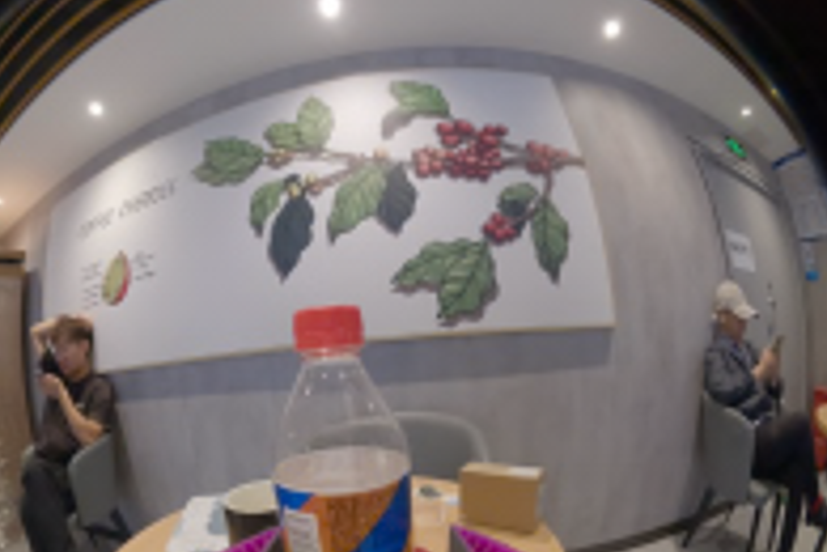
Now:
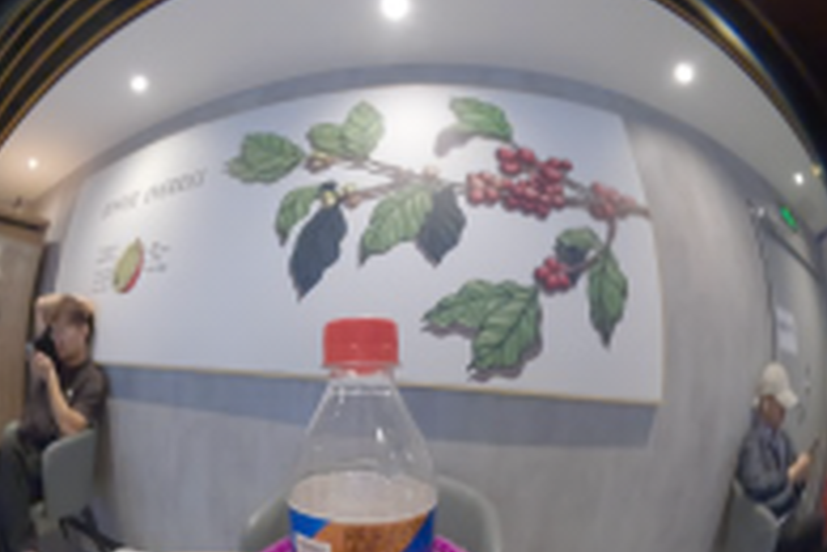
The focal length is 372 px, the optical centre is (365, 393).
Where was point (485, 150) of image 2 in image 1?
[426, 127]
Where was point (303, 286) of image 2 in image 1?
[283, 269]
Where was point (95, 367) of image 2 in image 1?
[99, 377]
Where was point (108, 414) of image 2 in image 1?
[118, 418]
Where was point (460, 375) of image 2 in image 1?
[431, 324]
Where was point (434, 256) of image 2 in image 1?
[394, 227]
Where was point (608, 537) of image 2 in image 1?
[587, 449]
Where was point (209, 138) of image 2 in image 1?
[173, 148]
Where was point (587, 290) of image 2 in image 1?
[531, 237]
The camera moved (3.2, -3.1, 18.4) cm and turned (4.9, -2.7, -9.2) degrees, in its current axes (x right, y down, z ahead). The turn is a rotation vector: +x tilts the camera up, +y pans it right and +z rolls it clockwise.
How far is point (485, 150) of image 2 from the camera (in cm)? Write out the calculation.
Match in image 1: (426, 127)
Lens distortion: too large to triangulate
Depth by eye ≈ 104.6 cm
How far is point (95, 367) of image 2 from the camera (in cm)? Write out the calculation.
Match in image 1: (99, 377)
Lens distortion: too large to triangulate
Depth by eye ≈ 141.6 cm
